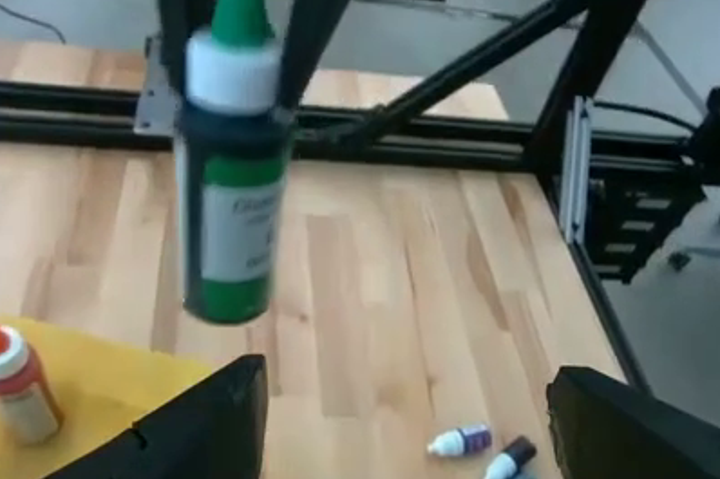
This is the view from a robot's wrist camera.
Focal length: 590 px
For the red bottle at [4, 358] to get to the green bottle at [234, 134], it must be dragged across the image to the right.
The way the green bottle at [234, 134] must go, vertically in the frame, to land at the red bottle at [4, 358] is down.
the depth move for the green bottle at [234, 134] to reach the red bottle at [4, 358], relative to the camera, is farther
